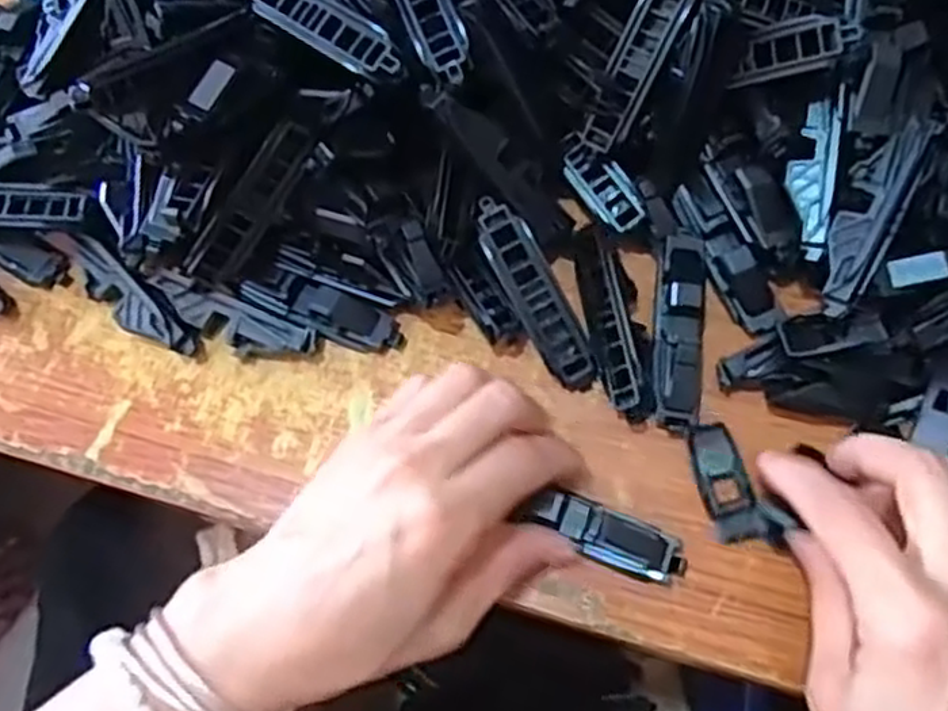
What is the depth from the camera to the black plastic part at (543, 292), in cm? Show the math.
Edge pixels: (483, 195), (588, 389)
Real size parallel to the image plane ≈ 8.9 cm
Apparent size = √((588 − 483)² + (389 − 195)²) = 221 px
Focal length ≈ 860 px
Depth = focal length × real size / apparent size = 860 × 8.9 / 221 = 34.6 cm
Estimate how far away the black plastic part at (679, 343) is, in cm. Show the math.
Edge pixels: (681, 231), (674, 431)
Real size parallel to the image plane ≈ 8.0 cm
Apparent size = √((681 − 674)² + (431 − 231)²) = 200 px
Depth = focal length × real size / apparent size = 860 × 8.0 / 200 = 34.4 cm
